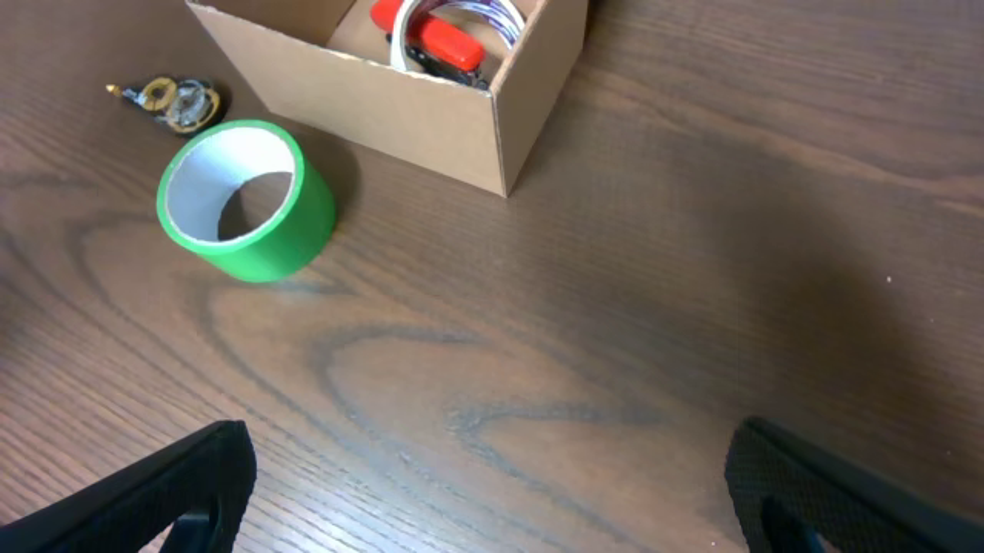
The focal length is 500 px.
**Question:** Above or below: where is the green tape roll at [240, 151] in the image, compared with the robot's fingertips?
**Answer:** above

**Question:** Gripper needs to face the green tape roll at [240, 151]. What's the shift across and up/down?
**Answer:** 160 millimetres to the left and 11 millimetres up

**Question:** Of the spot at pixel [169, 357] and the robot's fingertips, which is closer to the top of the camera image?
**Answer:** the spot at pixel [169, 357]

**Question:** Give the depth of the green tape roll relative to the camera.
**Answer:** about 318 millimetres

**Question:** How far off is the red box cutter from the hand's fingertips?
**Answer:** about 288 millimetres

